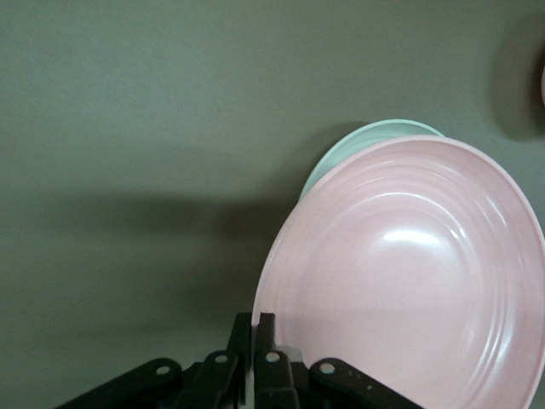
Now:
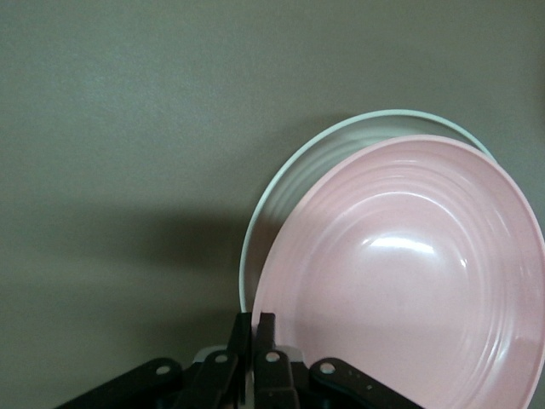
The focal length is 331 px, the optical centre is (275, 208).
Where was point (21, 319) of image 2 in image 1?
[146, 279]
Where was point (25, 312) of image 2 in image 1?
[149, 274]
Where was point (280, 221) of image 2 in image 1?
hidden
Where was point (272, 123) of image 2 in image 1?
[303, 131]
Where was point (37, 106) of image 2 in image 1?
[149, 133]
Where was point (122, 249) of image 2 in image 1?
[208, 227]
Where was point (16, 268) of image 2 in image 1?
[141, 245]
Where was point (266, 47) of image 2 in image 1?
[296, 78]
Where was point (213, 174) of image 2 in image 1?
[265, 170]
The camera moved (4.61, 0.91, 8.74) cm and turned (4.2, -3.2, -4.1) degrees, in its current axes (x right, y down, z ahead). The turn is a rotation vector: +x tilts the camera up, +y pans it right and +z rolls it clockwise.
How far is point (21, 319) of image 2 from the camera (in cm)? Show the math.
Same point in image 1: (146, 279)
Lens distortion: small
With the camera's turn undone = (146, 279) rotated by (-4.2, 3.2, 4.1) degrees = (159, 294)
Shift in x = 159 - 21 = 138 px
Pixels from centre = 159 - 275 = -116 px
Depth = (focal length * move right - pixels from centre * move ahead) / shift = (331 * 4.61 - (-116) * 8.74) / 138 = (1525.91 - (-1013.84)) / 138 = 2539.75 / 138 = 18.4 cm
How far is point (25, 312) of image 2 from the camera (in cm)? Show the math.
Same point in image 1: (149, 274)
Lens distortion: small
With the camera's turn undone = (149, 274) rotated by (-4.2, 3.2, 4.1) degrees = (163, 289)
Shift in x = 163 - 25 = 138 px
Pixels from centre = 163 - 275 = -112 px
Depth = (focal length * move right - pixels from centre * move ahead) / shift = (331 * 4.61 - (-112) * 8.74) / 138 = (1525.91 - (-978.88)) / 138 = 2504.79 / 138 = 18.2 cm
